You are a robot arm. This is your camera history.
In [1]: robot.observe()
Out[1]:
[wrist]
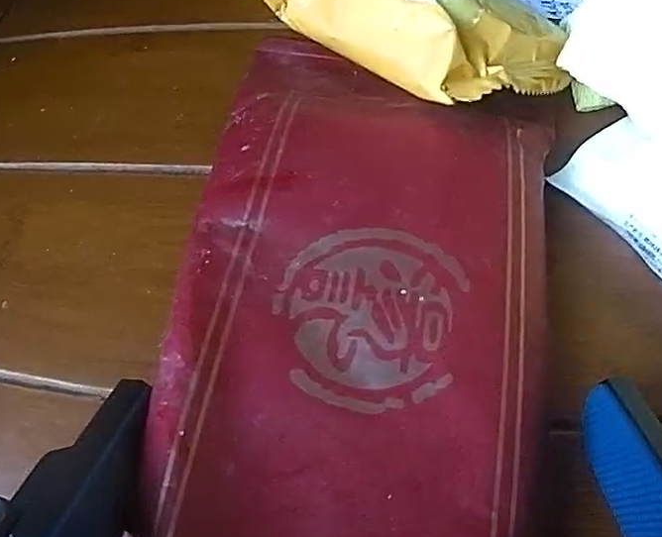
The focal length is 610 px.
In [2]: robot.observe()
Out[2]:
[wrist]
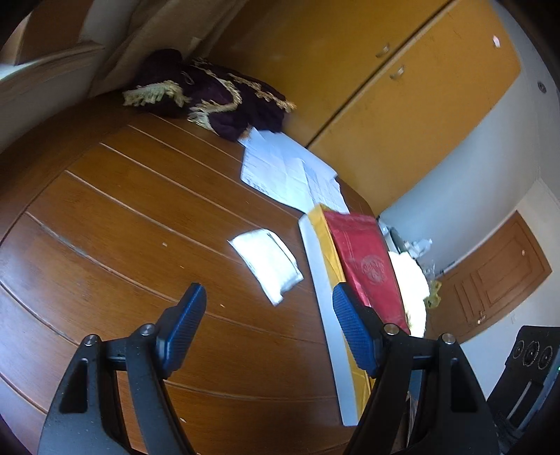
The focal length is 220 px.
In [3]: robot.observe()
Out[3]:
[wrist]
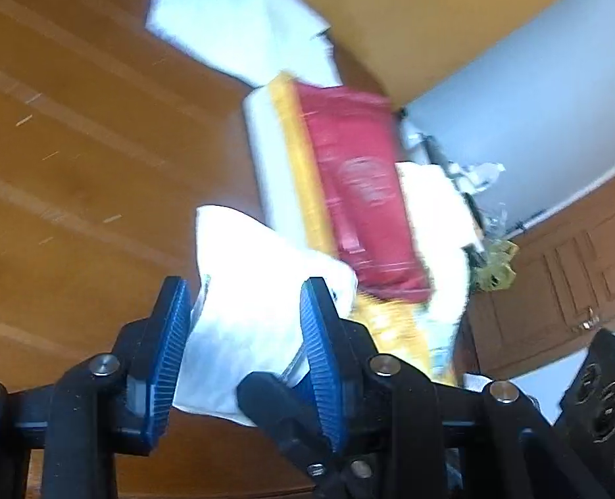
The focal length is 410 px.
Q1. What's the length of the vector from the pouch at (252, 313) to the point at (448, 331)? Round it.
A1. My estimate is 9 in.

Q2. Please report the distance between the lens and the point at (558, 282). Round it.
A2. 101 in.

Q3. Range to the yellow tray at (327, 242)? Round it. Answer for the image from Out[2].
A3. Roughly 10 in.

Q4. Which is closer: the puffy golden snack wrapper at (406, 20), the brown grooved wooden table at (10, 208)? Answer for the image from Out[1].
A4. The puffy golden snack wrapper.

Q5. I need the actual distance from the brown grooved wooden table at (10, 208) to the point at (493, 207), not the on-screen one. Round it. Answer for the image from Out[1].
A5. I get 5 in.

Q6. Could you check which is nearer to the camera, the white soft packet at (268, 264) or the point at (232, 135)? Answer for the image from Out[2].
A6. I'd say the white soft packet at (268, 264).

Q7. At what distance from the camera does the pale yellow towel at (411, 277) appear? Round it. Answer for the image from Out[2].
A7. 10 in from the camera.

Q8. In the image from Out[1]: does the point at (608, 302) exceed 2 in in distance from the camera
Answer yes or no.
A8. Yes.

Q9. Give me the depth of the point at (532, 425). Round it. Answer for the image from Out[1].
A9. Maybe 4 in.

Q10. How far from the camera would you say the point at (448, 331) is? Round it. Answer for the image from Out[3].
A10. 12 in, roughly.

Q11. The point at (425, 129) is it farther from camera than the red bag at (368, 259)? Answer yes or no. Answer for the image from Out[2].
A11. Yes.

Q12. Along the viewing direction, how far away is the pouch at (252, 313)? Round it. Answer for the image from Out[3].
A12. 5 in.

